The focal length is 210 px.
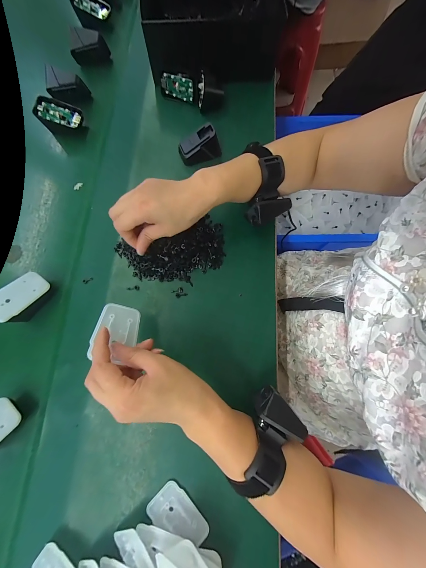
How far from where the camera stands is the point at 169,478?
257mm

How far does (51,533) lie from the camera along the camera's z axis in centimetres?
23.6

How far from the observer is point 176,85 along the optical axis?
0.37m

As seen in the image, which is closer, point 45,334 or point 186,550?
point 186,550

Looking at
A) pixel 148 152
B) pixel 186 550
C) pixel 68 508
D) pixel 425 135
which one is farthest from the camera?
pixel 148 152

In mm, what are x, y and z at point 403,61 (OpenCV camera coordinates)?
(522, -610, 583)

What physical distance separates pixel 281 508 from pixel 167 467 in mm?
133

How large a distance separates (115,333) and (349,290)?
279 millimetres

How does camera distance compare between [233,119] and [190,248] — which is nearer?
[190,248]

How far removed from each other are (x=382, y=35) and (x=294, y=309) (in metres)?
0.82

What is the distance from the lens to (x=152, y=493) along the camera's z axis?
9.95 inches

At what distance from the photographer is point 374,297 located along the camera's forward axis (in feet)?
0.73

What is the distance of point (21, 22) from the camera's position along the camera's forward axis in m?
1.15

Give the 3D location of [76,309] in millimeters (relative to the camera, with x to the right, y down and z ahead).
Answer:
(-198, 37, 308)

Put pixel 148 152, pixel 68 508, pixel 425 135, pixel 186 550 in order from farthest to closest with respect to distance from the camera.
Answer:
pixel 148 152, pixel 68 508, pixel 186 550, pixel 425 135

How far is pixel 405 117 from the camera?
21.1 cm

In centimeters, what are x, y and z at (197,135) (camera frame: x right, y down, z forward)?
(-2.5, -24.1, 34.6)

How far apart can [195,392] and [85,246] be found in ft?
0.91

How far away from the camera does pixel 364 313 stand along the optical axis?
23.0 cm

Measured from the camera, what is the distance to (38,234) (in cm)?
33.5

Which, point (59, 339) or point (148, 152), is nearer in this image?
point (59, 339)

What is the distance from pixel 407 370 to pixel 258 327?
0.549ft

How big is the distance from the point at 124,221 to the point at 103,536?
1.187ft
